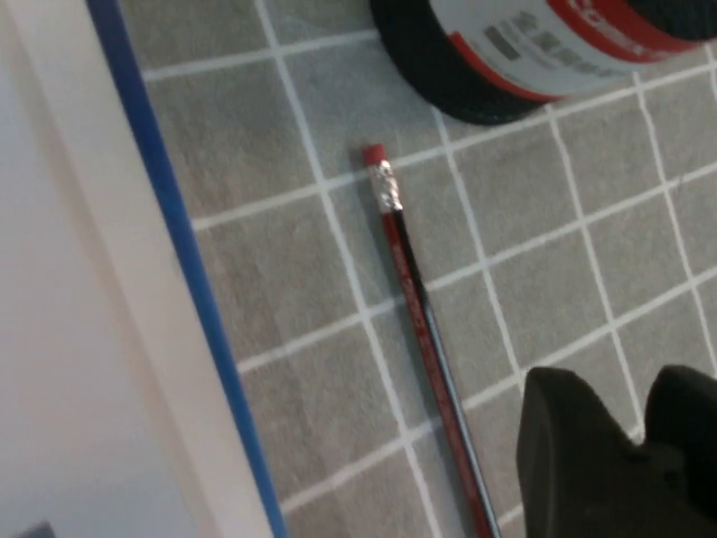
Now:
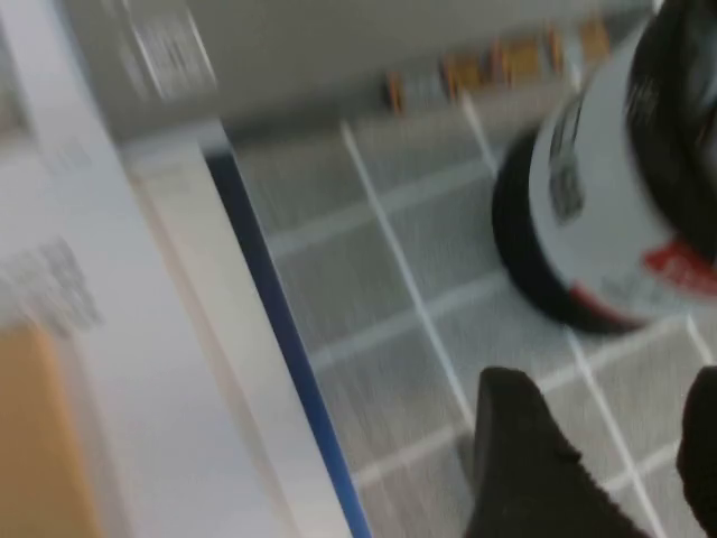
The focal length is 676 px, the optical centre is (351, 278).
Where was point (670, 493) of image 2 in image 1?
[515, 291]
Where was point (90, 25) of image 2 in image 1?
out of view
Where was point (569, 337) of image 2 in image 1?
[436, 118]
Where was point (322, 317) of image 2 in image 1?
[150, 30]
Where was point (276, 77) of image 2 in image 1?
out of view
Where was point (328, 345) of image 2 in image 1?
[156, 67]
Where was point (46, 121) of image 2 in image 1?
out of view
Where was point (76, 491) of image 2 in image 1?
out of view
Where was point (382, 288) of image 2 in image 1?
[231, 12]
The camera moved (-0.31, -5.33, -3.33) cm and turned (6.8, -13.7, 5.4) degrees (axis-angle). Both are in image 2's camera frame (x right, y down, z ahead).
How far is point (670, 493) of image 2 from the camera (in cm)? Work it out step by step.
In image 1: (515, 291)
Lens distortion: small
Corrected for the turn = (515, 291) rotated by (-6.8, 13.7, -5.4) degrees = (707, 352)
Disparity in y = 352 − 493 = -141 px
Pixels from centre = 352 − 278 = 74 px
Depth = (focal length × move down − pixels from centre × move ahead) / disparity = (676 × (-5.33) − 74 × (-3.33)) / (-141) = (-3603.08 − (-246.42)) / (-141) = -3356.66 / (-141) = 23.8 cm
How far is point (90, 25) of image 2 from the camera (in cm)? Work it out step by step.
In image 1: out of view, so can't triangulate
Depth ≈ 22.8 cm
